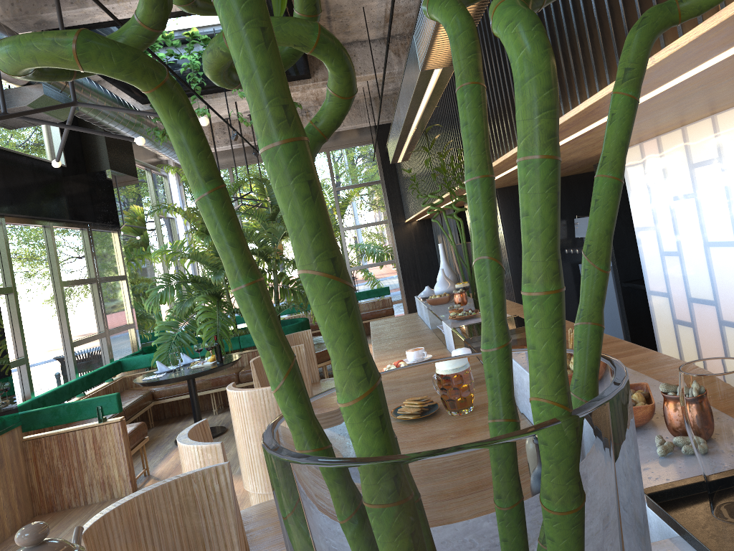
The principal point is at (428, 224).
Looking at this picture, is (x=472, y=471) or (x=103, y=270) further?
(x=103, y=270)

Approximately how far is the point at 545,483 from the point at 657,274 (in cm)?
445

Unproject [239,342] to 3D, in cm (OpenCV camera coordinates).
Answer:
(-243, 152, 823)

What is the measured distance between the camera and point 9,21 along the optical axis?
5117 mm

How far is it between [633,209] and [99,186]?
6.79 metres

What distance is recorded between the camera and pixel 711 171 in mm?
3547

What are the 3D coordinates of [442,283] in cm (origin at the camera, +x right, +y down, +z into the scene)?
(10, 40, 436)

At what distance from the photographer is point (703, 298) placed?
12.7 feet

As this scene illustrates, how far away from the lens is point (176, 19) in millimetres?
8528

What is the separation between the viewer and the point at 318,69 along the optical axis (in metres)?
8.58

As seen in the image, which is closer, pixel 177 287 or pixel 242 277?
pixel 242 277

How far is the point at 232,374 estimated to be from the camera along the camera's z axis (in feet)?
25.3

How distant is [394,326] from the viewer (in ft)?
15.6

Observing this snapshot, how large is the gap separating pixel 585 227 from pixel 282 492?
6.15 metres

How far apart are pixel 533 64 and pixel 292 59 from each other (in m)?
0.28

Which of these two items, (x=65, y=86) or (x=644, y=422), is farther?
(x=65, y=86)

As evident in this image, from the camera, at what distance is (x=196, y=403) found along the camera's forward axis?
6.80m

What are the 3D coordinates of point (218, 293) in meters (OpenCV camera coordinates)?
(-2.86, 0.94, 8.71)

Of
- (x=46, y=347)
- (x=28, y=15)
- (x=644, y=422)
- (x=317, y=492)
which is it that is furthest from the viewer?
(x=46, y=347)

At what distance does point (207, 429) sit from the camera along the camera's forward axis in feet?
8.12

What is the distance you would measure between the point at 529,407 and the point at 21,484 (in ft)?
19.9

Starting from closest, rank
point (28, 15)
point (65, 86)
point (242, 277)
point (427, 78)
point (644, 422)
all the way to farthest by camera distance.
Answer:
point (242, 277) → point (644, 422) → point (427, 78) → point (28, 15) → point (65, 86)

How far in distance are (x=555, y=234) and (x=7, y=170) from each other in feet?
24.3
